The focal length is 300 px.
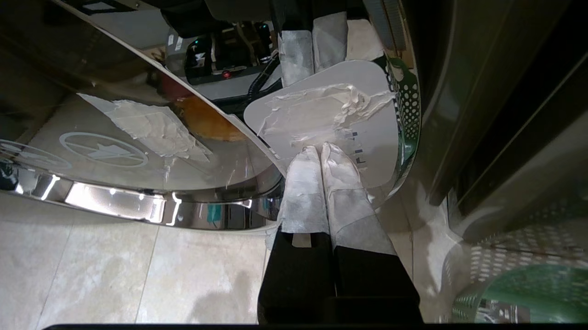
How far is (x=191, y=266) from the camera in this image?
0.798 m

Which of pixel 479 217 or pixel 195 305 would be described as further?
pixel 195 305

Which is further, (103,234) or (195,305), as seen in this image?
(103,234)

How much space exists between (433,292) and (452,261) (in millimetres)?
77

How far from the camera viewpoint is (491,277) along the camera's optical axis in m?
0.589

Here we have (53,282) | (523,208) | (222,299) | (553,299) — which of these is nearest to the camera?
(523,208)

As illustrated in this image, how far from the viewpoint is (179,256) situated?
819mm

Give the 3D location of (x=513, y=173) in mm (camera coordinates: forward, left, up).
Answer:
(302, -226, -9)

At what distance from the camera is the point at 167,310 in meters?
0.773

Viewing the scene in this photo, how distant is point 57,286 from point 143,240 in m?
0.330

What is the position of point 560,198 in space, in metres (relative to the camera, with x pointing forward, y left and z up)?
(0.331, -0.301, -0.039)

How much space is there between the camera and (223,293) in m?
0.744

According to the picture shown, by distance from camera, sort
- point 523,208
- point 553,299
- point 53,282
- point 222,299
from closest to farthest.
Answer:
point 523,208
point 553,299
point 222,299
point 53,282

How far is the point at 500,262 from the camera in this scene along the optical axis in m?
0.589

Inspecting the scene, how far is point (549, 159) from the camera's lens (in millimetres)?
258

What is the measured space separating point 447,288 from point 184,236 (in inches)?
26.37

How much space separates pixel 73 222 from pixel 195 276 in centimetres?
51.4

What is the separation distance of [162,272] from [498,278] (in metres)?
0.806

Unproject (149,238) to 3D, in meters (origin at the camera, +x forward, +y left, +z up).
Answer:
(0.872, 0.425, -0.217)

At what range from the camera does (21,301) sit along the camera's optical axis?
93.7 centimetres

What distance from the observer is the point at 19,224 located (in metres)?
1.071

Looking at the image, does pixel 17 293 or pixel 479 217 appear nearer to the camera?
pixel 479 217

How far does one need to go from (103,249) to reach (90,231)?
0.303ft
